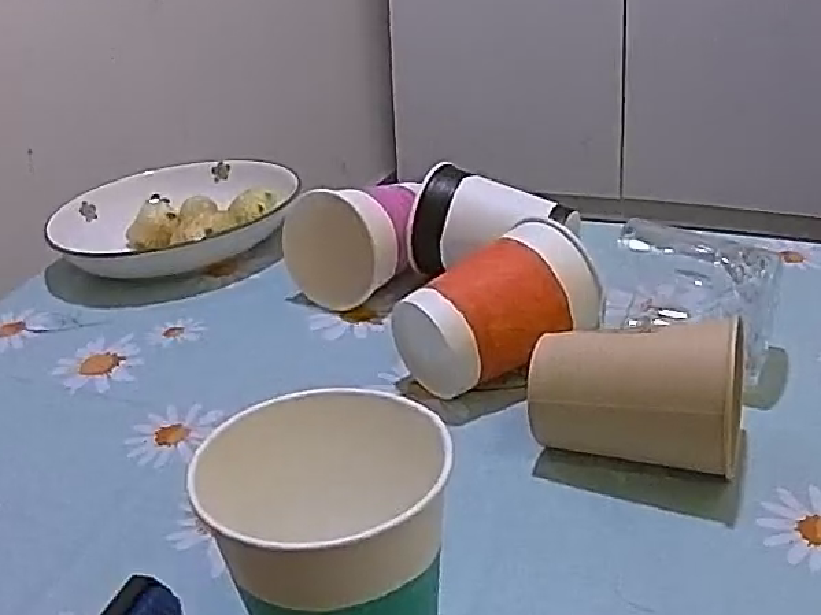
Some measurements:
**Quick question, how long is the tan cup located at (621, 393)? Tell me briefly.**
Estimated 0.088 m.

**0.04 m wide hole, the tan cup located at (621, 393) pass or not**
Nope.

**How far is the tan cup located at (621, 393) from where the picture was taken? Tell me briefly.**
The camera is 0.341 m from the tan cup located at (621, 393).

